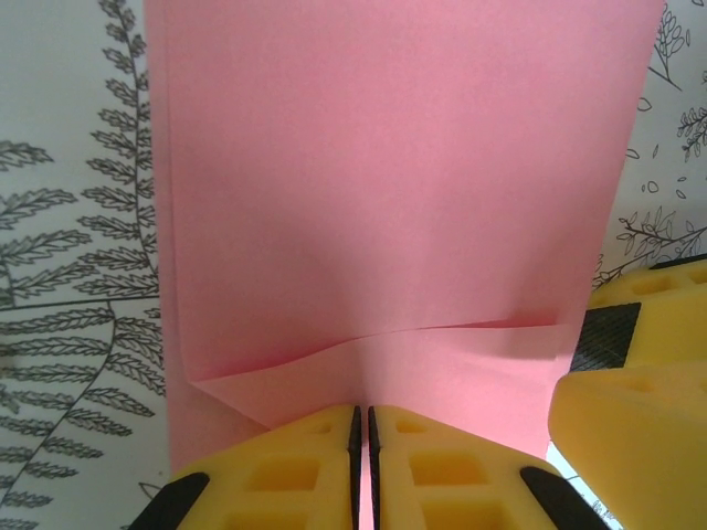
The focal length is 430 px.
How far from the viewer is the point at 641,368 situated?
0.080m

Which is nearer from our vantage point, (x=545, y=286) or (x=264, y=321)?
(x=264, y=321)

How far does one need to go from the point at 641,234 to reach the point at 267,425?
112 millimetres

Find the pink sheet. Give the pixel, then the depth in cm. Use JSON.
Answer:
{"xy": [387, 166], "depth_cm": 8.1}

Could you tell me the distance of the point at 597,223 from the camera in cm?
11.1

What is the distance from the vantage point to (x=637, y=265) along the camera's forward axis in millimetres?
124

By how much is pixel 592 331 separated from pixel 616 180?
0.040 metres

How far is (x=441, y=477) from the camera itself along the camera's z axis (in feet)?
0.232

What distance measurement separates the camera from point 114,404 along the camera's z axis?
7.2 cm

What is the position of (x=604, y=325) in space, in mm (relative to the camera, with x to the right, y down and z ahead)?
(63, 15, 108)

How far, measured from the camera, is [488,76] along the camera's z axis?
3.35 inches

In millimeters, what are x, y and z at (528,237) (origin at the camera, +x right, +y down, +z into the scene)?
(40, -7, 101)

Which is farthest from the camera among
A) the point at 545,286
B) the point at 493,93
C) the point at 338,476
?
the point at 545,286

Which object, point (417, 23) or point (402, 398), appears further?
point (402, 398)

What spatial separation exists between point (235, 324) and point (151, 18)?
49 mm

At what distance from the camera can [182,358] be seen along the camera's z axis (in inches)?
2.95

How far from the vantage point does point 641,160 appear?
0.112m

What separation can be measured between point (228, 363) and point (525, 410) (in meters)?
0.081
